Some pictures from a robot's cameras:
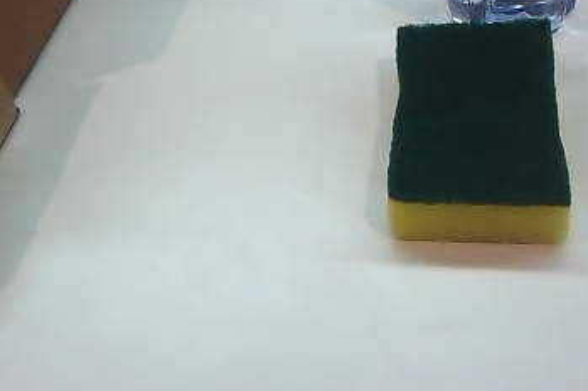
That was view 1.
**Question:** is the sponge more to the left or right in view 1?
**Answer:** Right.

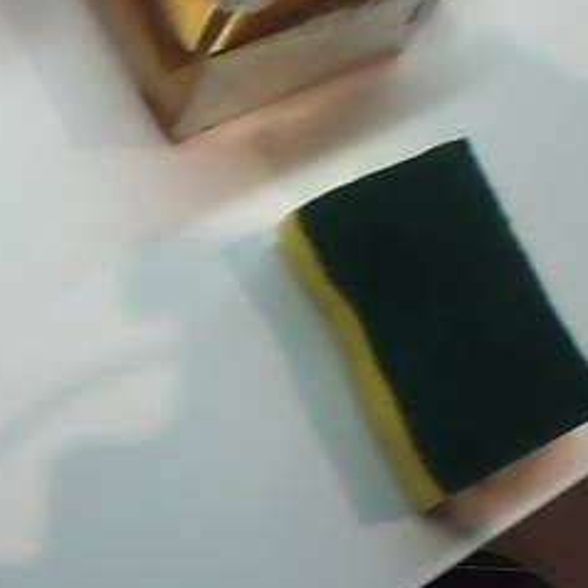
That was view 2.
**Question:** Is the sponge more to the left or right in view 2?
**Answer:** Right.

